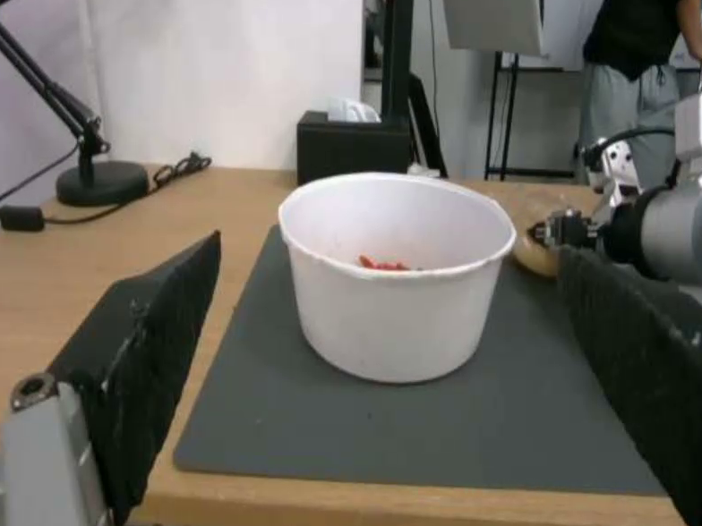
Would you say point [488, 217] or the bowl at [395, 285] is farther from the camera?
point [488, 217]

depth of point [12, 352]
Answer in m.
0.414 m

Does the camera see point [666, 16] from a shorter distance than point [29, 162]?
no

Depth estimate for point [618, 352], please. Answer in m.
0.104 m

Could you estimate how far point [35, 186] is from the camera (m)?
0.891 m

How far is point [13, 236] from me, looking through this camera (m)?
0.606 m

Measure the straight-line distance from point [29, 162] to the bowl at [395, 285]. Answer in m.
0.899 m

